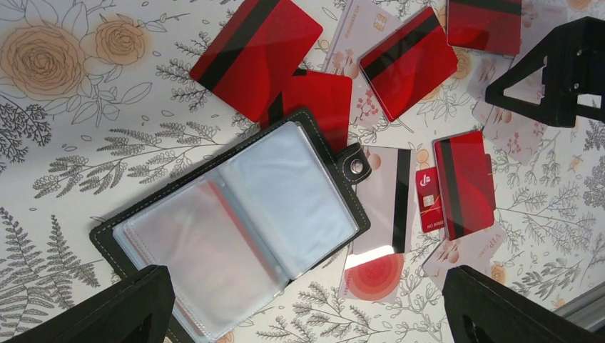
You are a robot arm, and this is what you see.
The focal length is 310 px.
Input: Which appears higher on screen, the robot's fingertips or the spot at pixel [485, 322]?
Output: The robot's fingertips.
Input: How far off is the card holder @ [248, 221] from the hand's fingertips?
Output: 111 millimeters.
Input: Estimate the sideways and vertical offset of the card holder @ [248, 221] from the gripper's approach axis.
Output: Left 39 millimeters and down 42 millimeters.
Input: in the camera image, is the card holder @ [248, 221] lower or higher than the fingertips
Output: Higher.
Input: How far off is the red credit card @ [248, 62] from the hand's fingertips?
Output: 159 millimeters.
